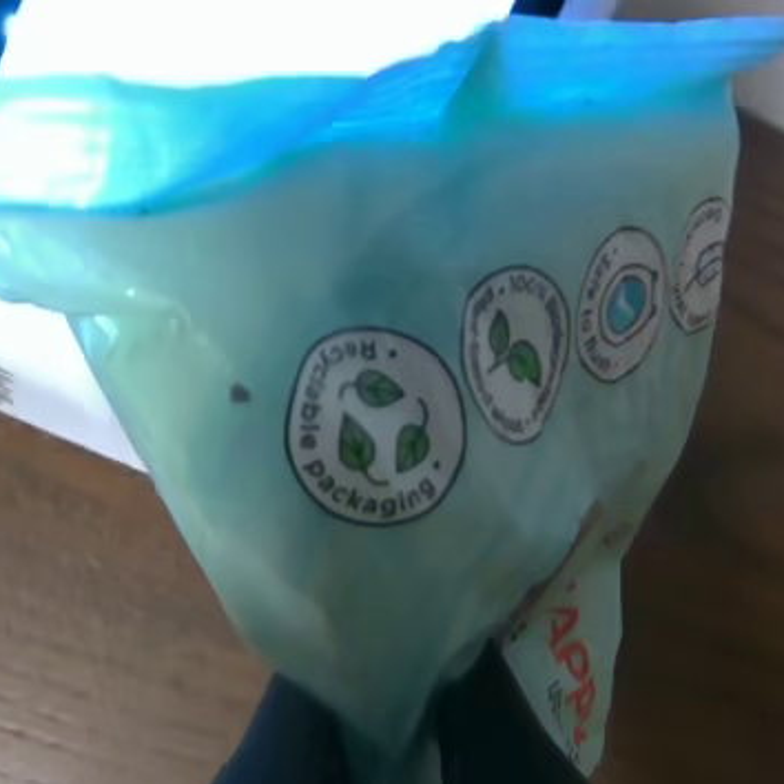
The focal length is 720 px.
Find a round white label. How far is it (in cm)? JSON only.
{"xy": [375, 430], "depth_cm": 6.8}
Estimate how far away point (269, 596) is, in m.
0.067
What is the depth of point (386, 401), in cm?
6.8
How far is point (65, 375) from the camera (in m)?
0.101
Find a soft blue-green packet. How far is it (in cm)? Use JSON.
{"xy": [375, 269], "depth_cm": 6.8}
